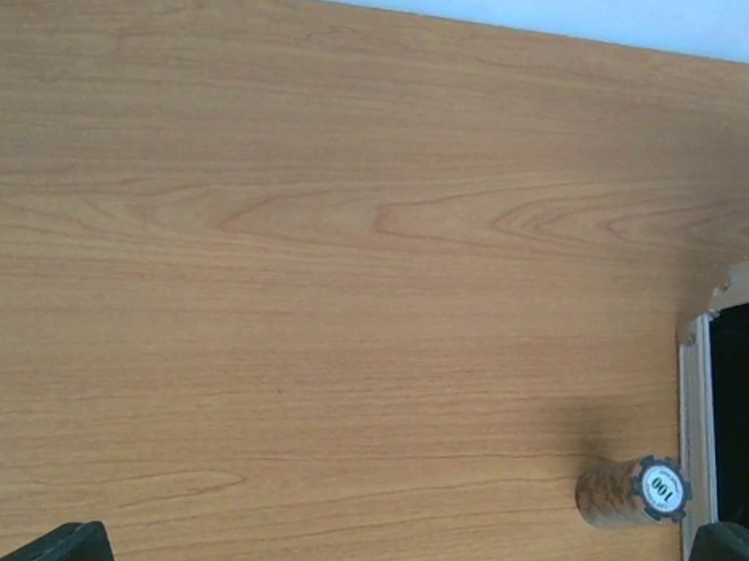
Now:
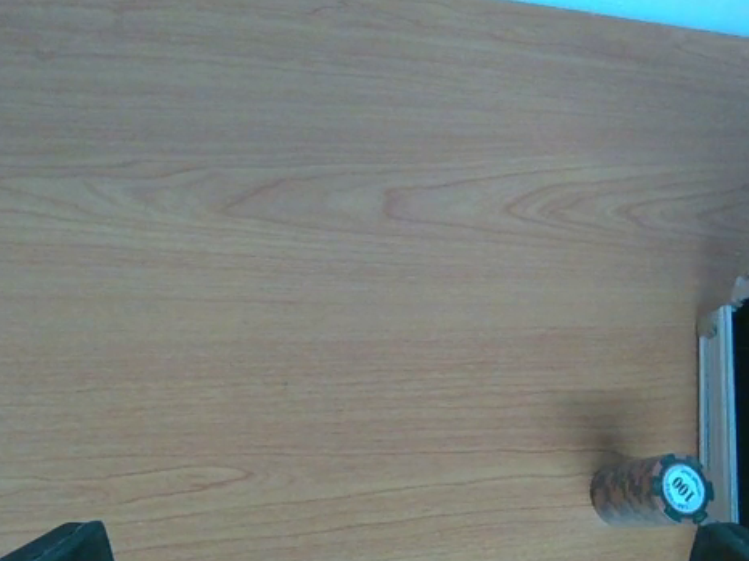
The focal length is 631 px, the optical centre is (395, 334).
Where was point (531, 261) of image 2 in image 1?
[515, 273]
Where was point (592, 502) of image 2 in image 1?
[576, 504]
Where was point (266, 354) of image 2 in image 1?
[260, 363]
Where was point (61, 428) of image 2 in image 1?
[63, 434]
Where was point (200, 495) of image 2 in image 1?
[196, 499]
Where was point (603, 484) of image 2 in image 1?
[587, 487]
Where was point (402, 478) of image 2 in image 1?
[392, 482]
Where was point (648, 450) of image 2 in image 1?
[630, 454]
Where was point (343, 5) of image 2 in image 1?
[334, 31]
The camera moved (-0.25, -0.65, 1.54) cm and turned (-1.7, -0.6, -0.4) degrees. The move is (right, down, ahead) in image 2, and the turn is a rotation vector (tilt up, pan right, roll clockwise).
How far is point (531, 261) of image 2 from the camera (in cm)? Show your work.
Same point in image 1: (515, 273)
Lens distortion: small
With the camera's turn undone = (515, 273) rotated by (1.7, 0.6, 0.4) degrees = (523, 255)
Parallax in x = 523 - 531 = -8 px, too small to triangulate
Depth by eye ~ 44.9 cm
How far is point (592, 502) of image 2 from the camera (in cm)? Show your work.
Same point in image 1: (576, 504)
Lens distortion: small
With the camera's turn undone = (576, 504) rotated by (1.7, 0.6, 0.4) degrees = (581, 486)
Parallax in y = 486 - 502 = -16 px
Pixels from centre = 486 - 334 = 152 px
Depth = (focal length * move down - pixels from centre * move ahead) / parallax = (631 * (-0.65) - 152 * 1.54) / (-16) = (-410.15 - 234.08) / (-16) = -644.23 / (-16) = 40.3 cm
